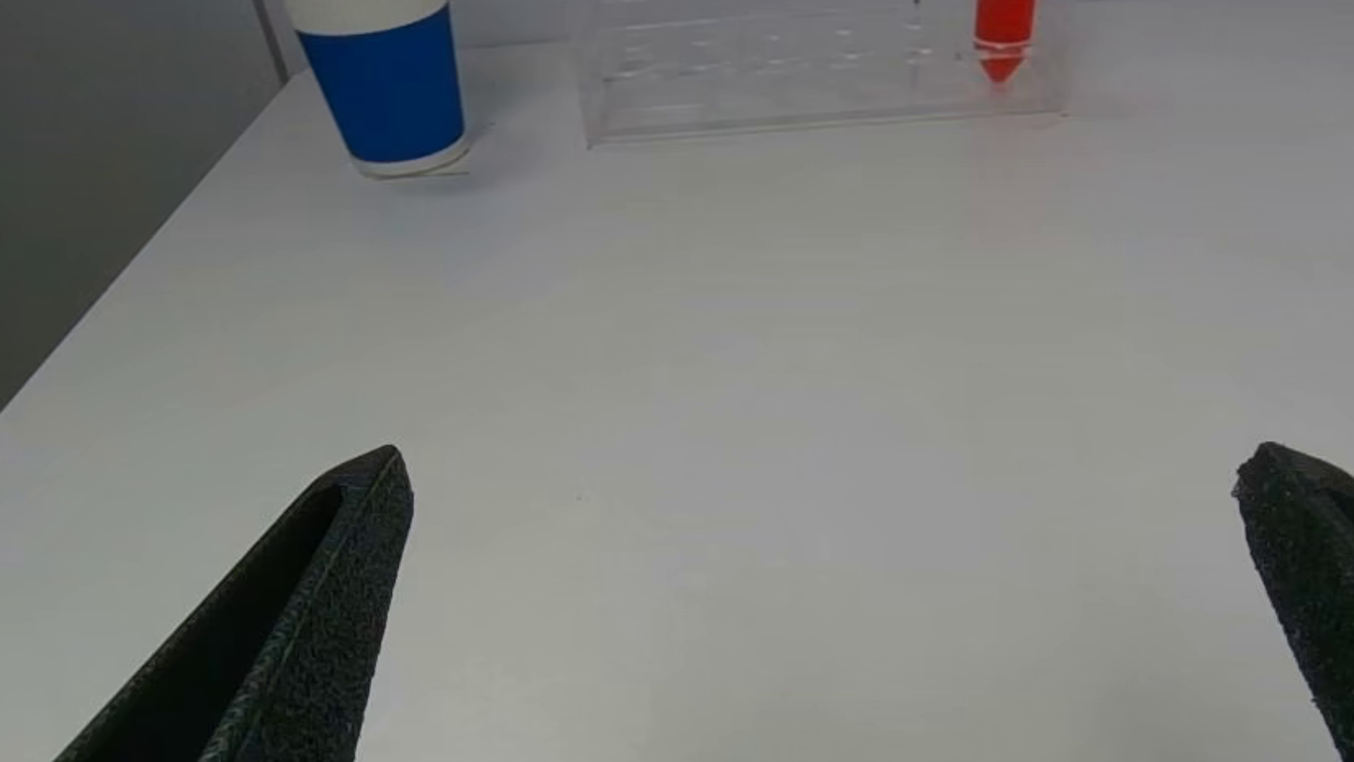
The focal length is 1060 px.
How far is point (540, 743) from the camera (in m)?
0.259
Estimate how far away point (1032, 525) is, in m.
0.304
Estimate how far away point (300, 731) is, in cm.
9.0
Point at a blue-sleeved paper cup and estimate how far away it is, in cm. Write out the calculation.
Pixel: (368, 0)
Opposite edges: (319, 83), (450, 23)
Size in pixels = √((450 − 319)² + (83 − 23)²) = 144 px
Real size ≈ 6.7 cm
Depth = focal length × real size / size in pixels = 1060 × 6.7 / 144 = 49.3 cm
